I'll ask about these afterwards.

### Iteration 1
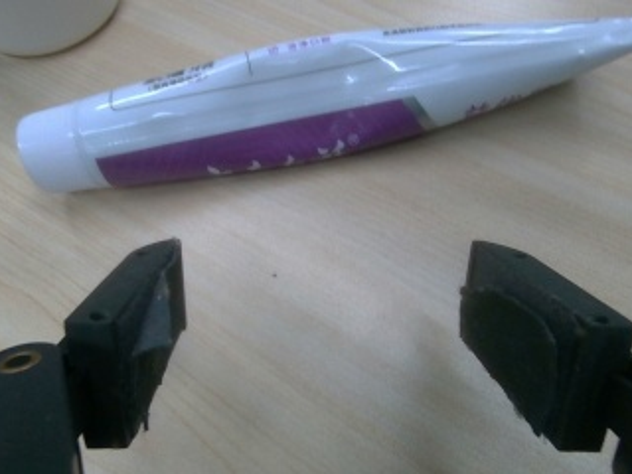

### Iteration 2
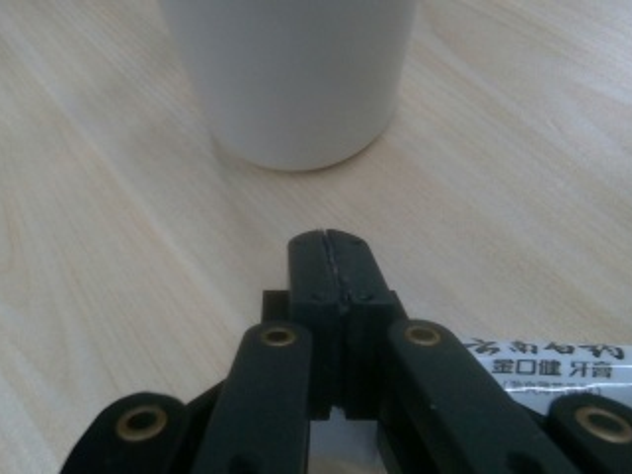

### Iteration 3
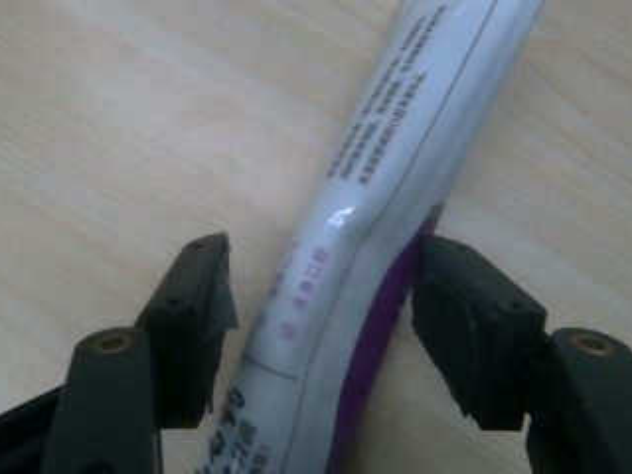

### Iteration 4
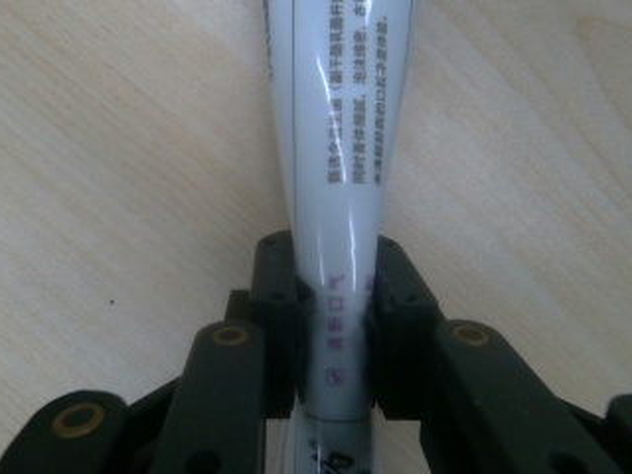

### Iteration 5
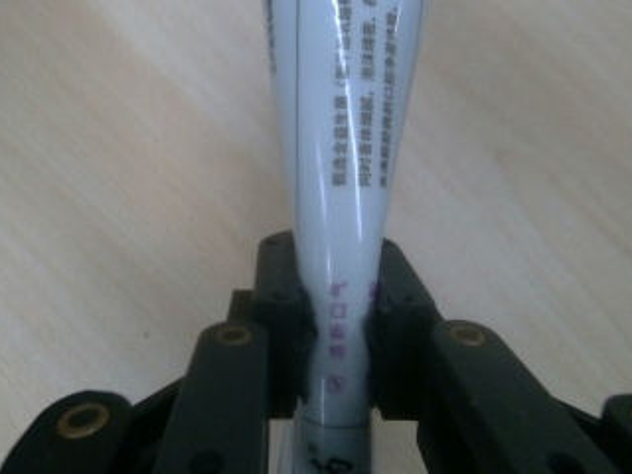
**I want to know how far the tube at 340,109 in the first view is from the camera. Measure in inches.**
5.3

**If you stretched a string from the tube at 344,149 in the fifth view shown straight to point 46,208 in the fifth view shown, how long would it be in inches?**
4.8

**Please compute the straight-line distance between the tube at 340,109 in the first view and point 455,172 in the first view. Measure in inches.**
1.8

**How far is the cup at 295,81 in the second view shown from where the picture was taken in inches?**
4.3

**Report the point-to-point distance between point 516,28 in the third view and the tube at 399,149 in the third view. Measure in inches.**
1.6

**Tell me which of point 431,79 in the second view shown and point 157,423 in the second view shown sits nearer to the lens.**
point 157,423 in the second view shown

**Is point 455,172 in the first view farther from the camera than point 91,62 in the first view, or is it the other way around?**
point 91,62 in the first view

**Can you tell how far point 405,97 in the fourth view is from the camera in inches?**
4.5

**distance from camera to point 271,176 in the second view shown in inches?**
5.8

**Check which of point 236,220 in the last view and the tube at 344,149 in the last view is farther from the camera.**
point 236,220 in the last view

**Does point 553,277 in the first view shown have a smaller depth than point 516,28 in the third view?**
Yes.

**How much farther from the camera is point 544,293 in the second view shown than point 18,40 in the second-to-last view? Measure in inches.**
0.9

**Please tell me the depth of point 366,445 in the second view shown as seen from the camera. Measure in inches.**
3.4

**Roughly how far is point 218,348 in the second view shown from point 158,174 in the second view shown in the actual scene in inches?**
2.6

